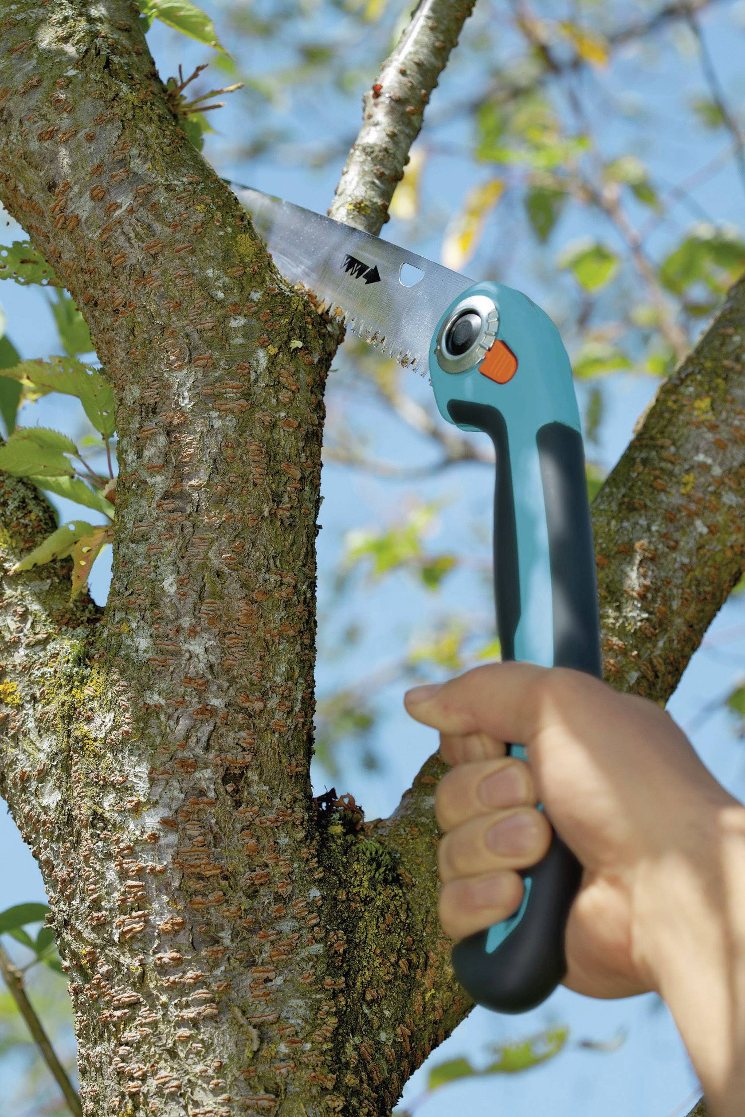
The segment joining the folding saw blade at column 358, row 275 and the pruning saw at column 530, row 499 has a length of 14.6 cm.
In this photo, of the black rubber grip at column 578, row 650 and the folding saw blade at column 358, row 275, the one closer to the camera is the black rubber grip.
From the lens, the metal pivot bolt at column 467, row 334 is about 41.3 cm away.
